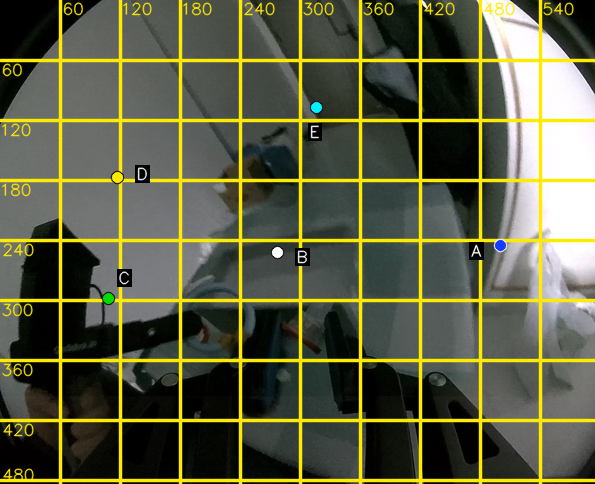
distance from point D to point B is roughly 1009 mm
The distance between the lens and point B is 282 mm.
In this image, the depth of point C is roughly 727 mm.
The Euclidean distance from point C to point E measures 2497 mm.
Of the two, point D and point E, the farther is point E.
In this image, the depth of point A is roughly 318 mm.
